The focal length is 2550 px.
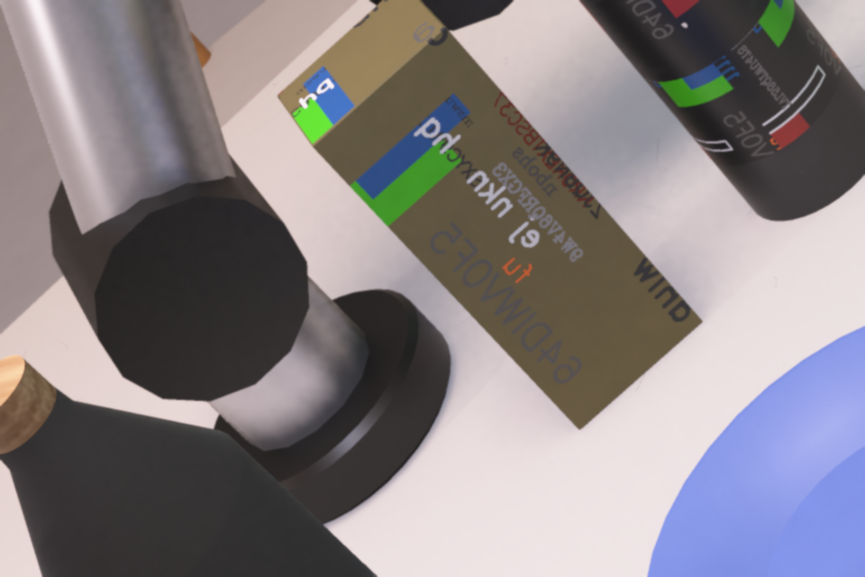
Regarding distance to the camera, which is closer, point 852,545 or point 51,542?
point 51,542

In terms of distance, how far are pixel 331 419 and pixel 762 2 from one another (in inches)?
12.02

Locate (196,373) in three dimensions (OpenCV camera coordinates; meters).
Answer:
(-0.113, 0.041, 1.219)

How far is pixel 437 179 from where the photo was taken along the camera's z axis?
111.7 centimetres

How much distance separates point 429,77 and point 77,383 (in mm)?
533

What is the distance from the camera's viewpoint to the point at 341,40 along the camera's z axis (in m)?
1.147

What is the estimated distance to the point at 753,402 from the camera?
3.537 ft

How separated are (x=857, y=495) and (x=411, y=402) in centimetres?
29.5

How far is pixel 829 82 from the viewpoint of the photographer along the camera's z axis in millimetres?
1166

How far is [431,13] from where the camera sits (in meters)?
1.106

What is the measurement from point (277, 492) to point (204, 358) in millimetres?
329

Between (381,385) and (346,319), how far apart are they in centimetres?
4.9

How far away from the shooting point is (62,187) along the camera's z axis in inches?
50.27

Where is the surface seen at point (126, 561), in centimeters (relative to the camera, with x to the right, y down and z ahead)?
(-10.3, 9.2, 85.7)

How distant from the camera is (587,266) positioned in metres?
1.156

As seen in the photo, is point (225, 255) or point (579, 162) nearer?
point (225, 255)

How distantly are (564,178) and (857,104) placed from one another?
150 millimetres

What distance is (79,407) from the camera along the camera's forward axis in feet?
2.849

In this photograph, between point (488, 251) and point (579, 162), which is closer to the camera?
point (488, 251)

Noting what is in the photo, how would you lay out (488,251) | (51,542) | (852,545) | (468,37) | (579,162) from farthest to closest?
(468,37), (579,162), (488,251), (852,545), (51,542)

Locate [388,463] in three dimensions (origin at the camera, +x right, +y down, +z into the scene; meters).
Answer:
(-0.022, 0.086, 1.257)

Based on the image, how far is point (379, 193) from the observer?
111.1cm

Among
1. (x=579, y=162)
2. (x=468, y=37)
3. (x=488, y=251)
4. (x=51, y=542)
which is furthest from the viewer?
(x=468, y=37)
